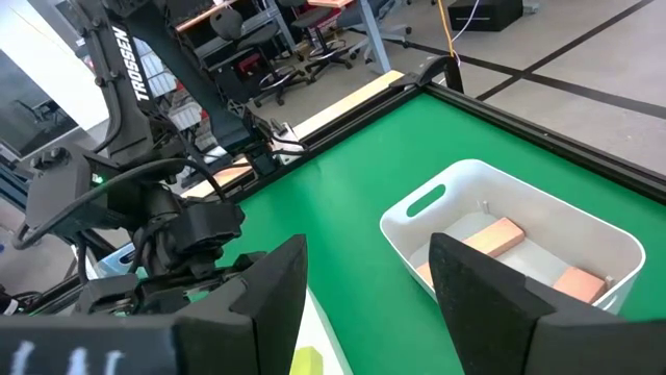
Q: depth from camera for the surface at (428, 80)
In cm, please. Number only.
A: 68.6
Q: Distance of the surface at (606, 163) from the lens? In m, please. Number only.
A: 0.391
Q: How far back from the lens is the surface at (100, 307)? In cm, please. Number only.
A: 25.3
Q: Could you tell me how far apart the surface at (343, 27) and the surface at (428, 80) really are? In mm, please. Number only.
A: 3158
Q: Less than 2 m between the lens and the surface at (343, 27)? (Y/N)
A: N.
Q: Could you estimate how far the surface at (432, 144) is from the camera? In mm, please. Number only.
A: 567
